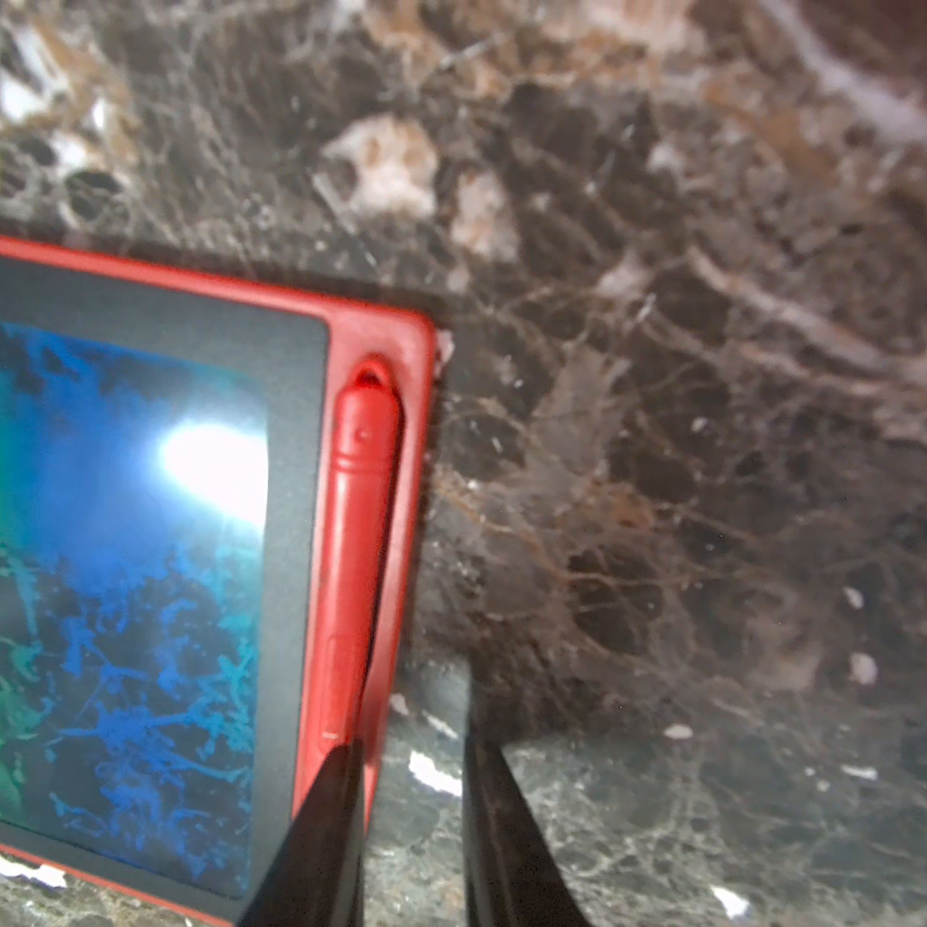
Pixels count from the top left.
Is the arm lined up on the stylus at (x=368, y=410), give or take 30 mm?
no
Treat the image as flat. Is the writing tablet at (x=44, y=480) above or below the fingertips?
above
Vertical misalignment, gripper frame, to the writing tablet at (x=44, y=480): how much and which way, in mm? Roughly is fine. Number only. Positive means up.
+44
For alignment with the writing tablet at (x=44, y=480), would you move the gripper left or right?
left
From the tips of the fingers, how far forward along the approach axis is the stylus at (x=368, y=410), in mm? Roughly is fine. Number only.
9
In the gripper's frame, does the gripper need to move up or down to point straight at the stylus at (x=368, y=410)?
up
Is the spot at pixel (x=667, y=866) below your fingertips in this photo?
yes
